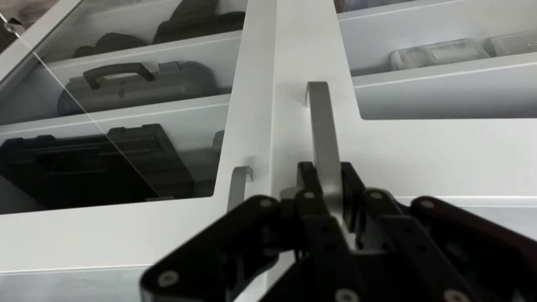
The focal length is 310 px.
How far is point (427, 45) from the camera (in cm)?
60.6
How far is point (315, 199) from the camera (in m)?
0.12
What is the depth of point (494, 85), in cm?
43.4
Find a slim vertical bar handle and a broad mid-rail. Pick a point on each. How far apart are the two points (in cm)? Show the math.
Slim vertical bar handle: pixel (324, 129), depth ≈ 17.5 cm
Broad mid-rail: pixel (457, 159), depth ≈ 19.4 cm
Gap in the image plane ≈ 8.9 cm
Depth gap = 19.4 - 17.5 = 1.9 cm
Straight-line distance = √(gap in the image plane² + depth gap²) = √(8.9² + 1.9²) = 9.1 cm
